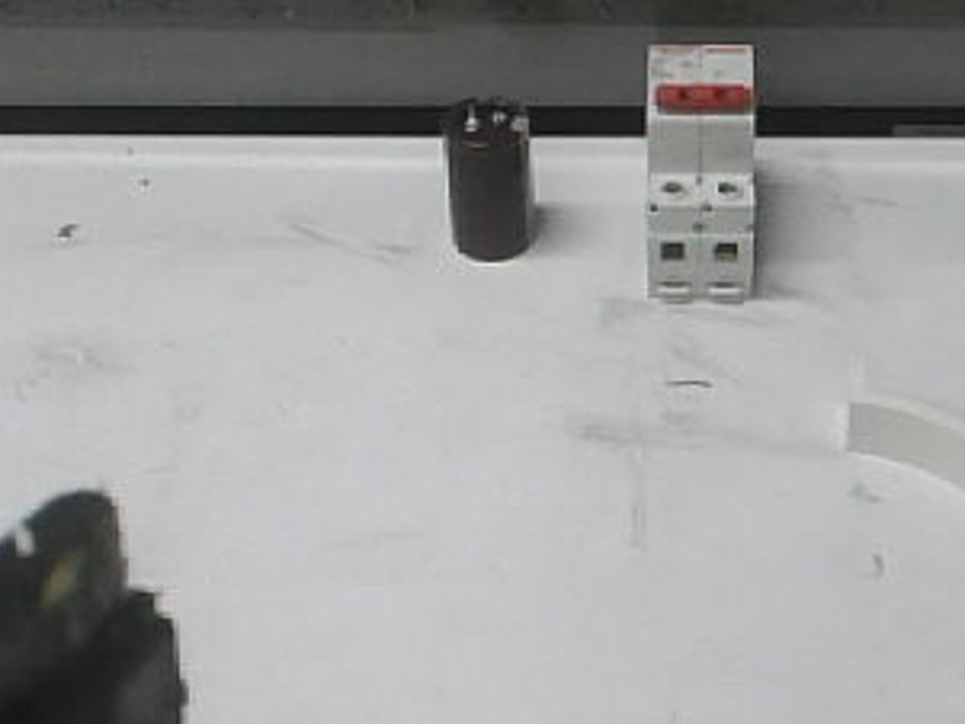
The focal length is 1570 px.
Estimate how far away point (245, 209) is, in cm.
58.1
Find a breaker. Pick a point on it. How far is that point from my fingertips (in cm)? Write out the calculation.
Where the fingertips would meet: pixel (620, 594), depth ≈ 11.7 cm
Breaker: pixel (700, 84), depth ≈ 50.7 cm
Forward = object depth − fingertip depth = 50.7 − 11.7 = 39.0 cm
Right of the fingertips ≈ 3.6 cm
Down from the fingertips ≈ -5.7 cm
Straight-line distance = √(forward² + right² + down²) = √(39.0² + 3.6² + (-5.7)²) = 39.6 cm
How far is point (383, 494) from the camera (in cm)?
46.8
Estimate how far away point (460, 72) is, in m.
0.603
